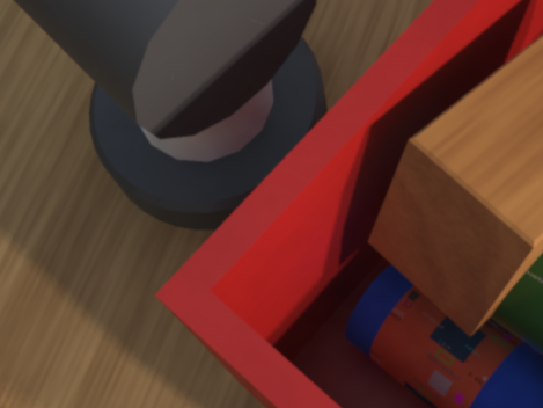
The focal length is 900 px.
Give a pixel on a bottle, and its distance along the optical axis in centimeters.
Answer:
(470, 376), 38.2 centimeters

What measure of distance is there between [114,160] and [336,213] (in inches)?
6.34

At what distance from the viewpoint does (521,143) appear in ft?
1.00

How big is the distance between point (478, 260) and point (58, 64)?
1.040 ft

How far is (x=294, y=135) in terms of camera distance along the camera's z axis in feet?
1.52

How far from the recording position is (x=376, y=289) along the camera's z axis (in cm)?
40.6

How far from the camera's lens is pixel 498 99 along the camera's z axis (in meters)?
0.32

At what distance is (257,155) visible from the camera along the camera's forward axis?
1.512ft

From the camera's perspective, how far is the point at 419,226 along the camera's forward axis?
0.33 meters

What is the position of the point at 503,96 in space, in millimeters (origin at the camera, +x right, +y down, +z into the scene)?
(82, -38, 316)

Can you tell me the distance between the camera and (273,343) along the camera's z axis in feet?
1.33

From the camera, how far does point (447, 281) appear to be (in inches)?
13.16

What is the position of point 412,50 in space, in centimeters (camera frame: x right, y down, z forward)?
(5.0, -5.5, 31.8)

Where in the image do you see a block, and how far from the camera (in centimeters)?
(527, 158), 30.3 centimeters
